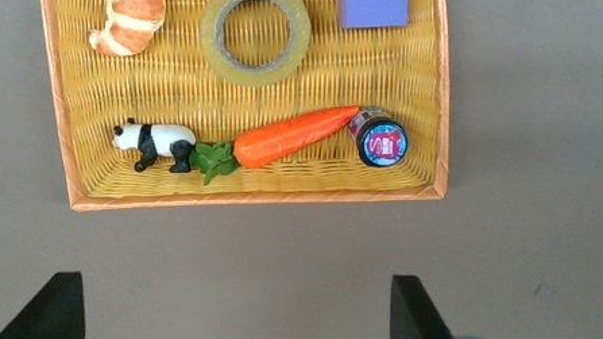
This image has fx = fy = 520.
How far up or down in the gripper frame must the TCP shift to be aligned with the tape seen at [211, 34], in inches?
Estimate: 4.1 in up.
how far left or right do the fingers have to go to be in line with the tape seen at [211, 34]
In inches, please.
About 2.0 in to the left, I think.
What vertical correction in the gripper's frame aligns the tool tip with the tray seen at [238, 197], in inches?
You'd move 2.5 in down.
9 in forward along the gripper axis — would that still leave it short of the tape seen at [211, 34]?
Yes.
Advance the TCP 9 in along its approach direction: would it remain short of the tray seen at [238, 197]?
Yes.
